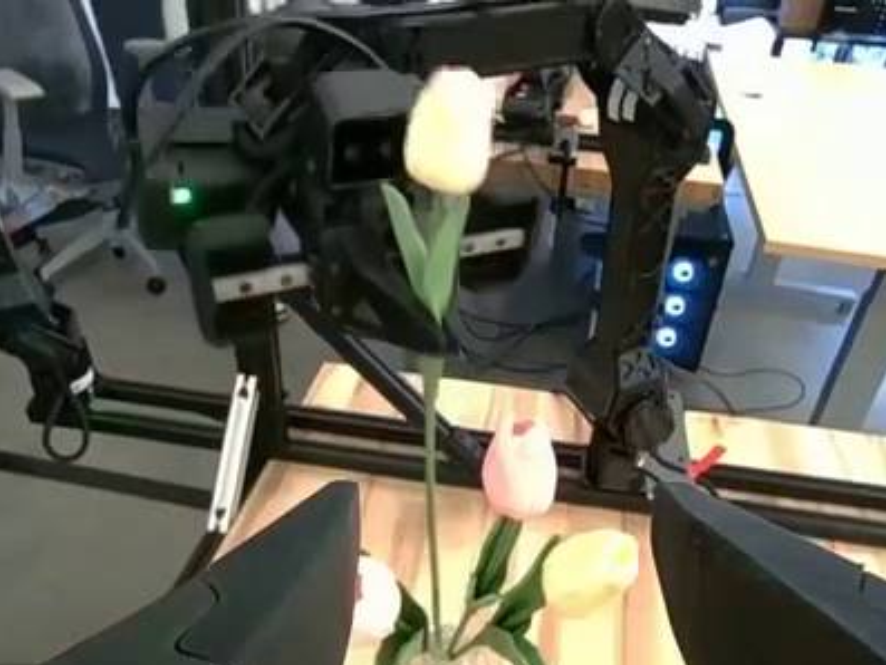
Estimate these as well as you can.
Q1. Suppose the cream tulip bud at (590, 567) was the goal and the gripper had been traveling to the right as the camera sees it. Has it stopped short or overshot? Return JSON.
A1. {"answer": "stopped short"}

Q2. If you slide a sheet of paper down over the printed photo from its top edge, which of the cream tulip bud at (590, 567) or the peach tulip bud at (521, 467) gets hidden first? Return JSON.
A2. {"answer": "the peach tulip bud"}

Q3. Swiping the cream tulip bud at (590, 567) away from the gripper: left or right, from the camera's view? Return JSON.
A3. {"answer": "right"}

